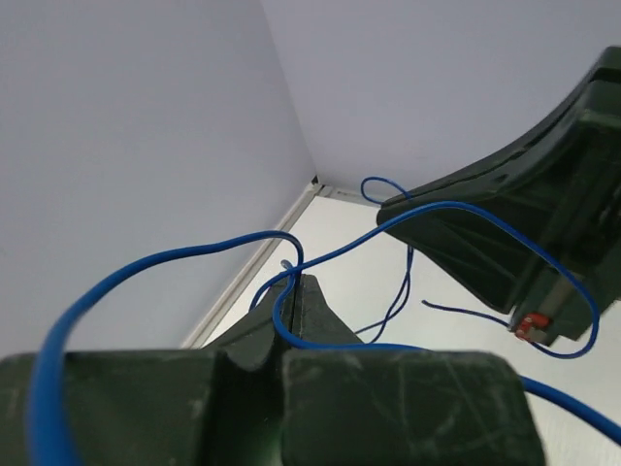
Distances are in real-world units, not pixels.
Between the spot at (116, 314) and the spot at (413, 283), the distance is 18.2 inches.
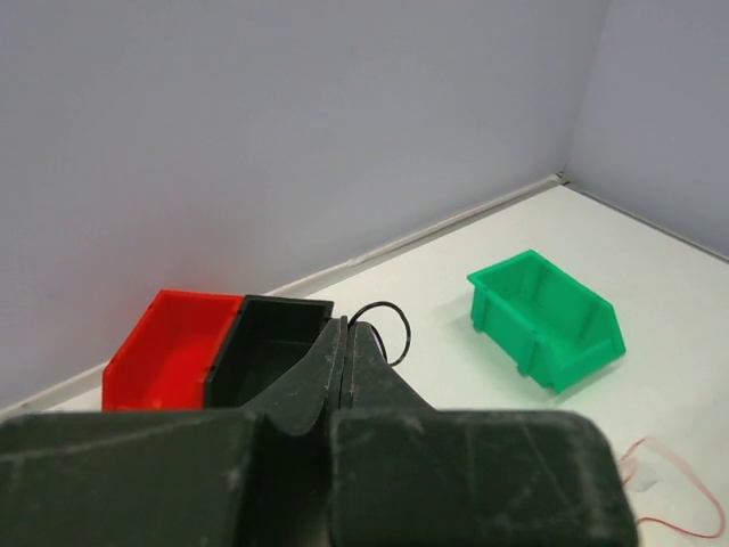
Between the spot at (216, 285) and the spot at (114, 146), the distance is 9.4 inches.
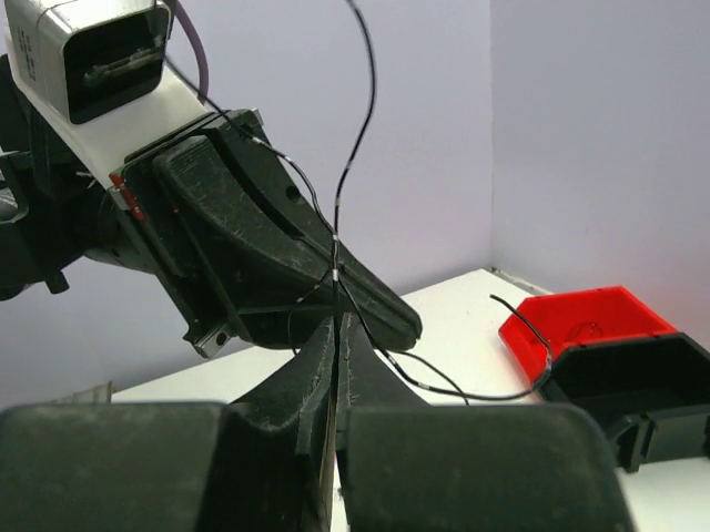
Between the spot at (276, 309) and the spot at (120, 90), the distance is 4.3 inches.
